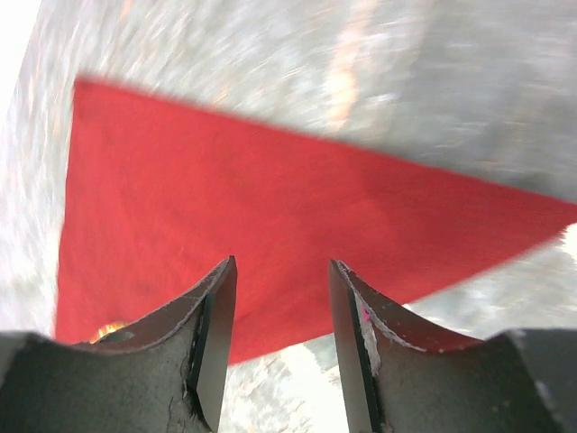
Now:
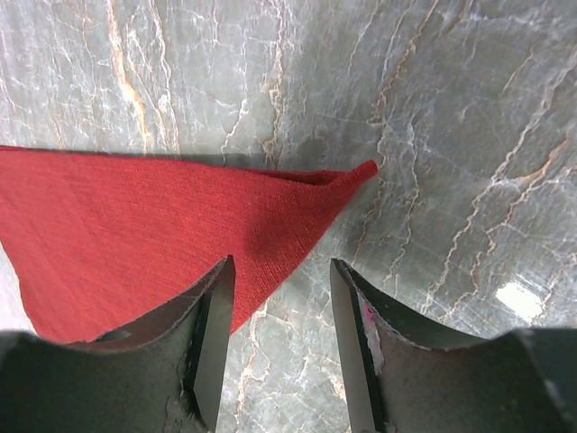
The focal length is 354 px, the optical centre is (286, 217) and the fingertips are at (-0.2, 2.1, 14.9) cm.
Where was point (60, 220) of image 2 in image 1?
[171, 171]
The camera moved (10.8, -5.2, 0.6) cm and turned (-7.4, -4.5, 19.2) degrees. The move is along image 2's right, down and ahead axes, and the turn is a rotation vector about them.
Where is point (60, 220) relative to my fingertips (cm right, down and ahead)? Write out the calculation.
Match in image 1: (171, 171)
Lens distortion: small
Corrected for the turn = (171, 171) rotated by (7.4, 4.5, -19.2) degrees = (183, 162)
Disparity in x = 183 - 60 = 123 px
Pixels from centre = 183 - 286 = -103 px
Depth = (focal length * move right - pixels from centre * move ahead) / disparity = (354 * 10.8 - (-103) * 0.6) / 123 = (3823.2 - (-61.8)) / 123 = 3885 / 123 = 31.6 cm
Right of the camera ~ -20.5 cm
Down from the camera ~ 0.3 cm
Offset = (right, down, depth) - fingertips = (-20.5, 0.3, 31.6) - (-0.2, 2.1, 14.9) = (-20.3, -1.8, 16.7) cm
Is that point where the fingertips would close? no
